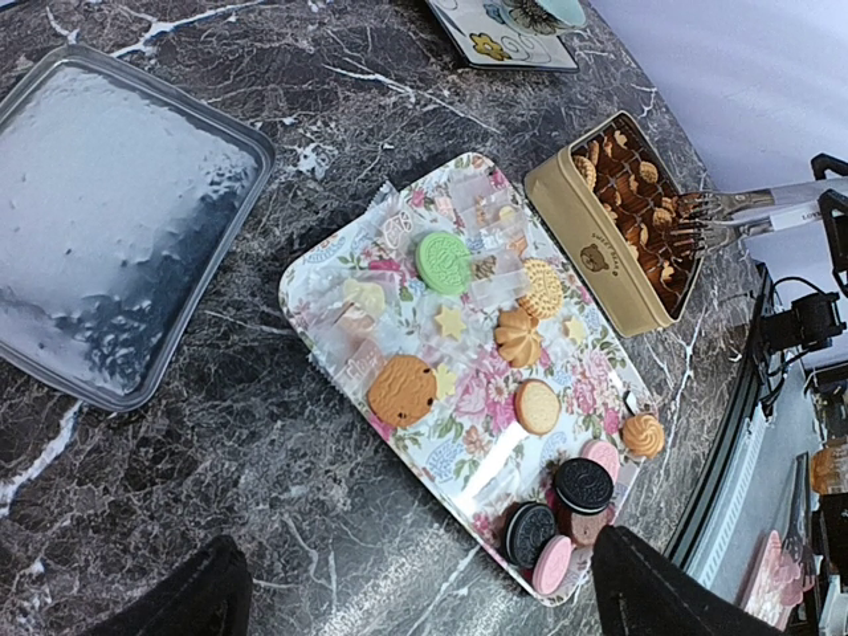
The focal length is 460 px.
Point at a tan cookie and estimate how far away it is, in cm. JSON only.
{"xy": [402, 394], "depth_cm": 26.2}
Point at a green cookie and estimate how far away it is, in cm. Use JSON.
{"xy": [443, 257], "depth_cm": 29.9}
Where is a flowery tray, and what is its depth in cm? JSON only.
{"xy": [469, 451], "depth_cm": 28.1}
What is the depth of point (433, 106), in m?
0.35
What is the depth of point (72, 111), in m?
0.21
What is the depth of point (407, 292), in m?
0.29
